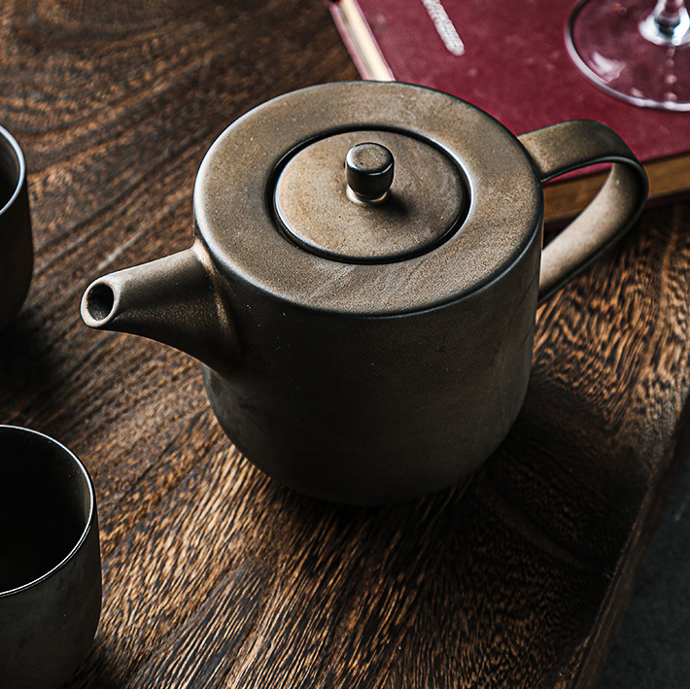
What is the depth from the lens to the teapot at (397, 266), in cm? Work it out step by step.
Opposite edges: (589, 120), (286, 487)
True size across the line of sight ≈ 16.8 cm
Size in pixels = √((589 - 286)² + (487 - 120)²) = 476 px
Focal length ≈ 1850 px
Depth = focal length · true size / size in pixels = 1850 · 16.8 / 476 = 65.3 cm
